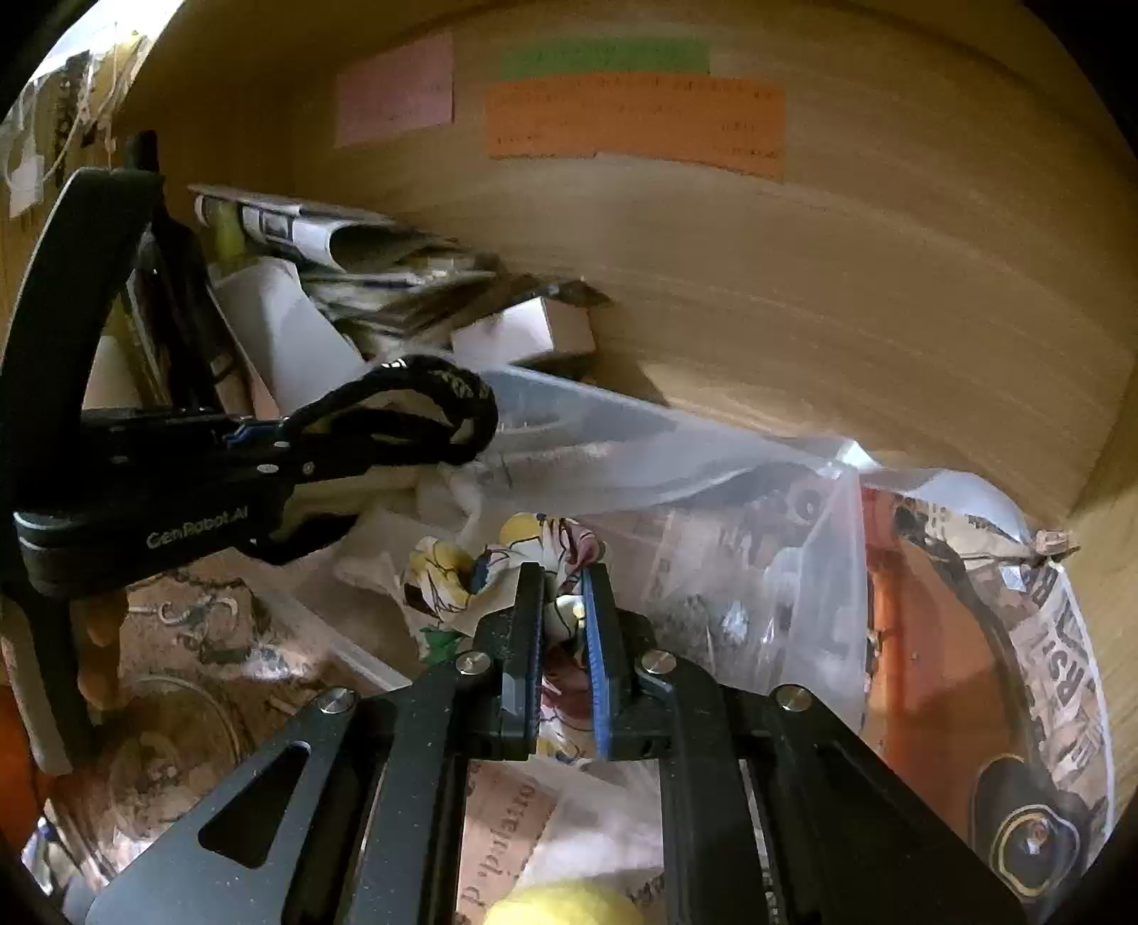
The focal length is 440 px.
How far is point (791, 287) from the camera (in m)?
0.227
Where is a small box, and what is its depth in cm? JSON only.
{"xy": [543, 329], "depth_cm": 24.7}
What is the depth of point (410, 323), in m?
0.247
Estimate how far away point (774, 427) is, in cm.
28.4
